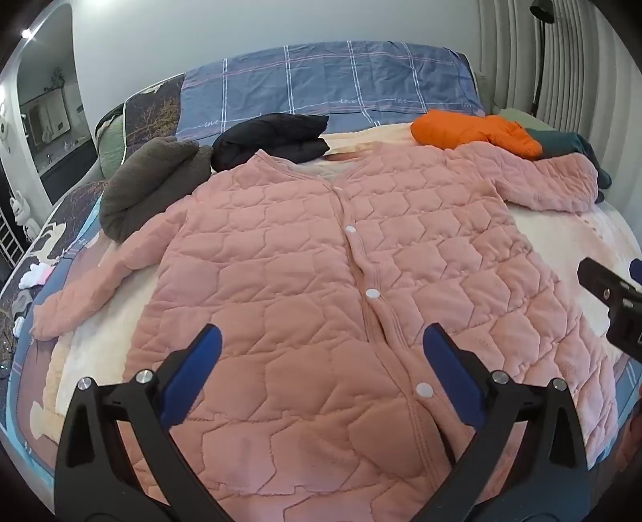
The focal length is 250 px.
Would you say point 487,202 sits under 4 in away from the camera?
No
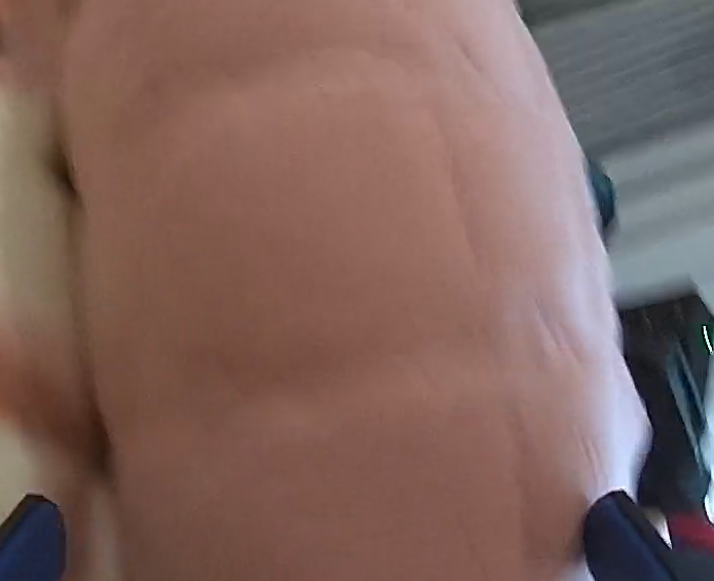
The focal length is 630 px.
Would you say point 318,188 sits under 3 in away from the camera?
No
